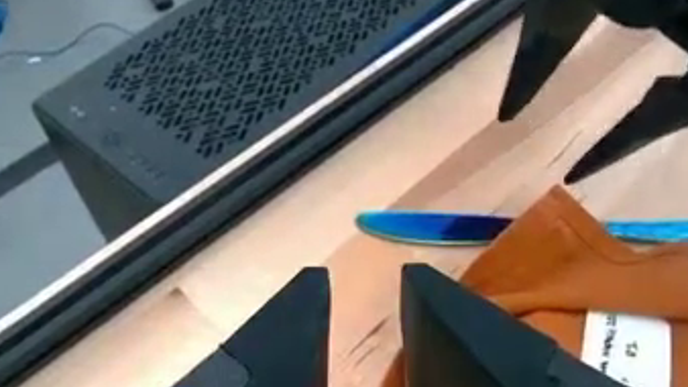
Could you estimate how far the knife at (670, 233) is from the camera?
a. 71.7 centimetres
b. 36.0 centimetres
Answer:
b.
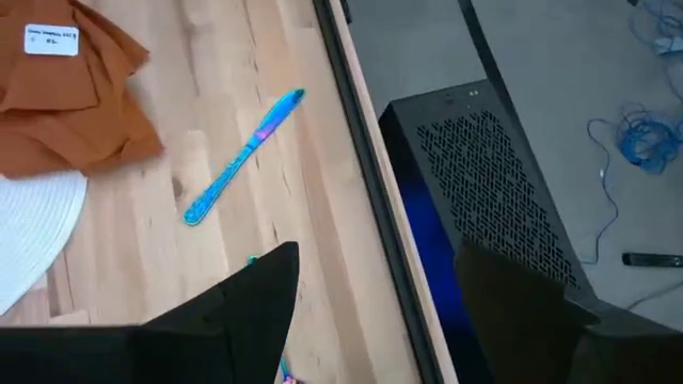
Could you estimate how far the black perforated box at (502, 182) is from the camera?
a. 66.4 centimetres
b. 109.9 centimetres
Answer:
a.
